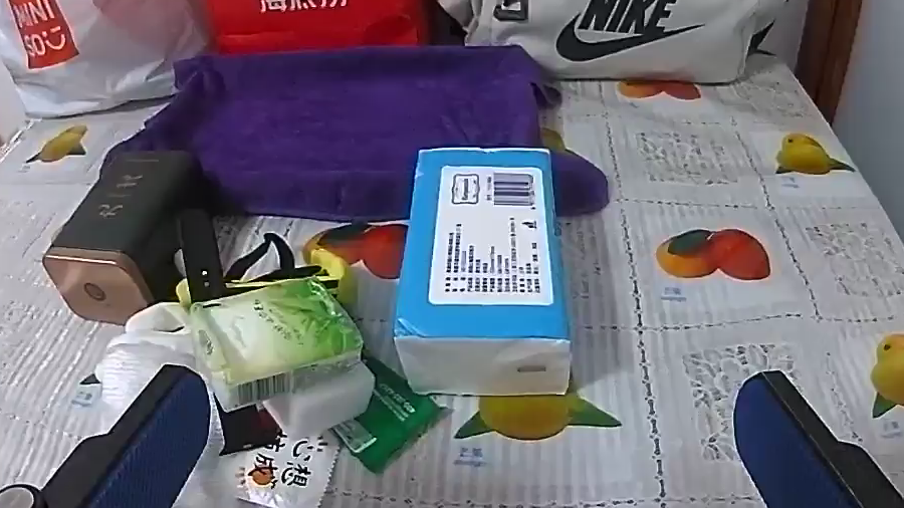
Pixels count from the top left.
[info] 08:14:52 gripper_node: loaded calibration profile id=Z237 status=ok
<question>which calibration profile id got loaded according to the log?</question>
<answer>it's Z237</answer>
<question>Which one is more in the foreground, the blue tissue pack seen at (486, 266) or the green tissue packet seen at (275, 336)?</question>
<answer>The green tissue packet</answer>
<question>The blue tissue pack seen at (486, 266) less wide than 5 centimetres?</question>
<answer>No</answer>
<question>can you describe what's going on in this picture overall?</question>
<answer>a bunch of everyday items are sitting on a surface covered with a fruit-print cloth, including packs, a dark box-shaped thing with a copper-colored end and a folded purple cloth. a few bags are lined up along the back, and two dark blue gripper fingers poke in from the bottom corners.</answer>
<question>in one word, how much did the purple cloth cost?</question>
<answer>unknown</answer>
